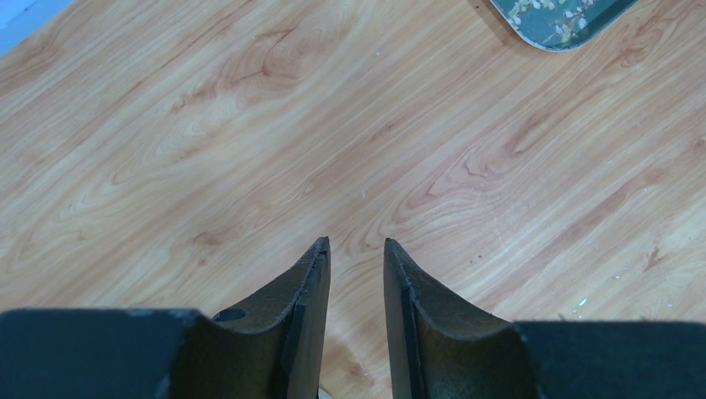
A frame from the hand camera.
point x=677, y=358 observed depth - 3.2 cm
point x=225, y=297 distance from point x=489, y=71 - 30.8 cm
point x=378, y=362 range from camera - 32.0 cm
